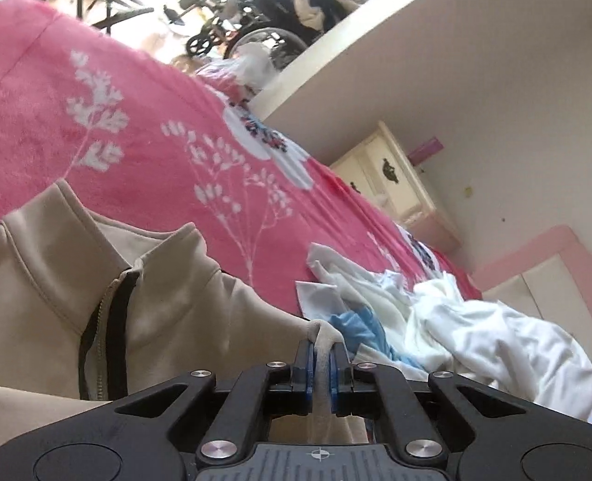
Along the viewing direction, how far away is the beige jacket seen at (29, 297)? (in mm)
About 157 mm.
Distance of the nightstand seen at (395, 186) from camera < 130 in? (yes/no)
Yes.
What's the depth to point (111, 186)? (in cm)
About 27.8 cm.
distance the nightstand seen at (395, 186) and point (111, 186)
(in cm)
About 123.4 cm.
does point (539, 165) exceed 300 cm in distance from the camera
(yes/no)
No.
